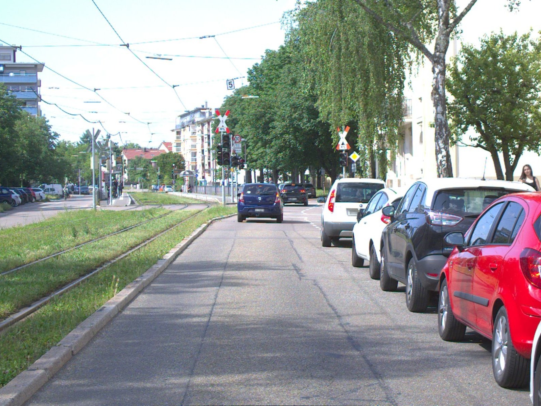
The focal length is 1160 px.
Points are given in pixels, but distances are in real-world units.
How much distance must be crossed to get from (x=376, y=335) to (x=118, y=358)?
9.58 ft

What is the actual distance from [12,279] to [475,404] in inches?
424

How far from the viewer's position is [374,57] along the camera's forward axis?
128ft

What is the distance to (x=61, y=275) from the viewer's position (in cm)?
1805

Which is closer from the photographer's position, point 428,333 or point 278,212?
point 428,333

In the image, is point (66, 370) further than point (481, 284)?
No

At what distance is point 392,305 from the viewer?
14.5m

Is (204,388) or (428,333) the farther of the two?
(428,333)

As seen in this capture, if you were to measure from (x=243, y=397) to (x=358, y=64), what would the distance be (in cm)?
3082

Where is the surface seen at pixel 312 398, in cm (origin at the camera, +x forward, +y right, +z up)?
(827, 30, -139)

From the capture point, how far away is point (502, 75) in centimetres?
4275

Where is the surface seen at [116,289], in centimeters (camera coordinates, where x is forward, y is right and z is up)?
(1569, -209, -117)

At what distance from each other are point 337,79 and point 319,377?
3317 cm

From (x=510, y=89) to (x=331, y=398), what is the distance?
1364 inches

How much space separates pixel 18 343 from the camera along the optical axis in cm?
1081

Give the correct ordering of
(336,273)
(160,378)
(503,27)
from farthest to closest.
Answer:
(503,27) → (336,273) → (160,378)

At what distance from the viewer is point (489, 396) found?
8.49 m

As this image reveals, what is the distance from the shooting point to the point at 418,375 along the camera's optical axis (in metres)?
9.29

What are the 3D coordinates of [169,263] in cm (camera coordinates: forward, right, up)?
(2023, -176, -104)

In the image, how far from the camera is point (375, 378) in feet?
29.8

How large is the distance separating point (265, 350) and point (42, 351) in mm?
1987

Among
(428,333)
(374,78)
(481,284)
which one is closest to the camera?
(481,284)

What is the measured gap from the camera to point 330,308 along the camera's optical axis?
14.1 meters
